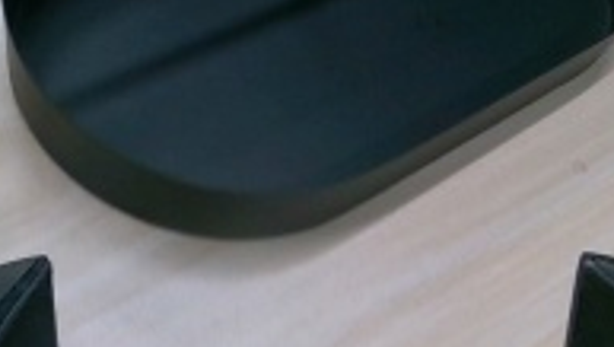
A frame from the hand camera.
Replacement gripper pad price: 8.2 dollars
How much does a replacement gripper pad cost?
8.2 dollars

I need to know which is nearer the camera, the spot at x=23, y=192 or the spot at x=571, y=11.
the spot at x=23, y=192

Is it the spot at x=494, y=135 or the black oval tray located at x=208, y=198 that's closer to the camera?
the black oval tray located at x=208, y=198

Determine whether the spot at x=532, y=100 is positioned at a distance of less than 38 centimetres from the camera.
yes

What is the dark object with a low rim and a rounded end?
It is a black tray.

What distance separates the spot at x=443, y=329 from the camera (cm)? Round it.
23 centimetres

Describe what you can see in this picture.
An empty dark tray with a rounded end sits on a pale wood-grain surface, with the dark tips of my gripper showing at the bottom left and right corners.

